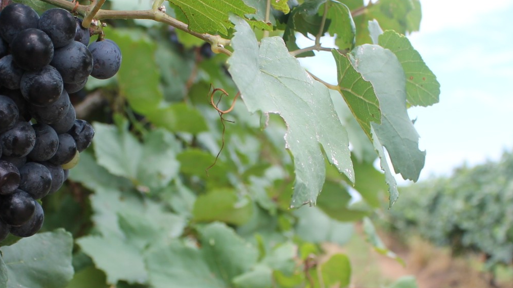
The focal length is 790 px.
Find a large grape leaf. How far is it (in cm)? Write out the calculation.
Position in the image: (292, 106)
Edges: (233, 16), (352, 181)
Apparent size = sqrt((352 - 233)^2 + (181 - 16)^2) = 203 px
Real size: about 10.2 cm
Distance = focal length * real size / apparent size = 790 * 10.2 / 203 = 39.7 cm
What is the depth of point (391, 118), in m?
0.46
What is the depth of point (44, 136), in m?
0.41
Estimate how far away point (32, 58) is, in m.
0.38
